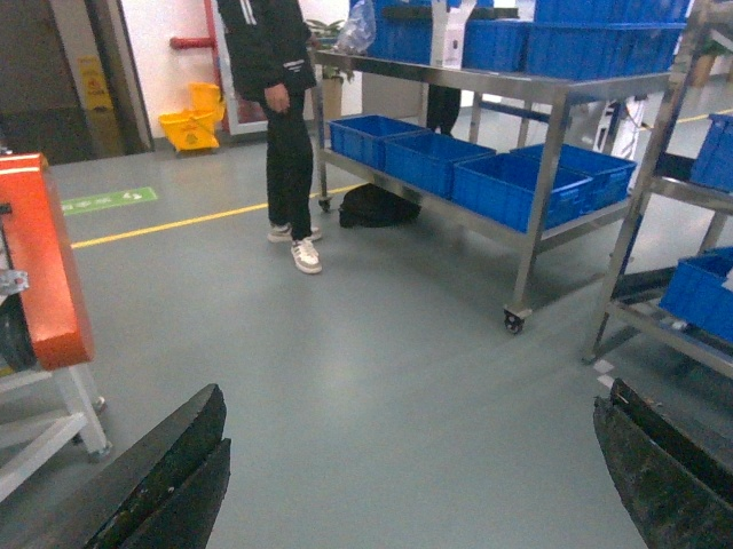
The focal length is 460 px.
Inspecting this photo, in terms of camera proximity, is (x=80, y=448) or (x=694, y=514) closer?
(x=694, y=514)

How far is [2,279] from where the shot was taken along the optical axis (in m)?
0.87

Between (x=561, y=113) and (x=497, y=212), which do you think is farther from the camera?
(x=497, y=212)

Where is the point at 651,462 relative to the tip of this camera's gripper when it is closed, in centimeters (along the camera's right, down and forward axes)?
(4.2, 1.0, -1.5)

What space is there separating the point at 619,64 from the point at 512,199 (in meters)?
0.56

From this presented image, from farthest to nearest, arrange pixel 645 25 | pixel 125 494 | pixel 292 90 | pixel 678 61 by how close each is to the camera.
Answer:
pixel 292 90
pixel 645 25
pixel 678 61
pixel 125 494

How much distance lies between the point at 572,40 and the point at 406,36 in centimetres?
72.1

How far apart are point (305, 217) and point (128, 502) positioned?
2212 millimetres

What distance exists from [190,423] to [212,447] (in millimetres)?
15

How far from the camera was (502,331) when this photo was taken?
1.82 meters

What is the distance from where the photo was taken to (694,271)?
1377mm

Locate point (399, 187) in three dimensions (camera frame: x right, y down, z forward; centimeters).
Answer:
(10.3, -45.7, 215.7)

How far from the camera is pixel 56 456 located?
4.232 ft

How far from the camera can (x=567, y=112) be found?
138.4cm

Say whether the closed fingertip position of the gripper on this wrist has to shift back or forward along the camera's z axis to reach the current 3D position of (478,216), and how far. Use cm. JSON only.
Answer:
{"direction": "forward", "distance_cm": 170.8}

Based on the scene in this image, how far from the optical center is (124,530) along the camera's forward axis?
0.07m

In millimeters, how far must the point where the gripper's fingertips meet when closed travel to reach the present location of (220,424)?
42

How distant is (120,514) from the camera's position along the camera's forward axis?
0.07 metres

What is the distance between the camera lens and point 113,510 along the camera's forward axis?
0.213ft

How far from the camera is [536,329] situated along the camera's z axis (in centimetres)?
183.3

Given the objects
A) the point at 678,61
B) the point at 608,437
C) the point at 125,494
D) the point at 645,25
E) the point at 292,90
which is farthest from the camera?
the point at 292,90

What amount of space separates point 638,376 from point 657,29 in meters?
1.20

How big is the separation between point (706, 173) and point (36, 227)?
1.60 metres

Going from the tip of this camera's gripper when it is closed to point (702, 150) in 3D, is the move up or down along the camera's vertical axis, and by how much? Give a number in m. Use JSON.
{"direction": "up", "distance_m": 0.381}

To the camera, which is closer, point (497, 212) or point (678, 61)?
point (678, 61)

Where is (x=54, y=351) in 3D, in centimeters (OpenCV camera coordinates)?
(-64.8, 13.5, 92.4)

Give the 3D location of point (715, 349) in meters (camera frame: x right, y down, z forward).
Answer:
(0.957, 0.184, 1.300)
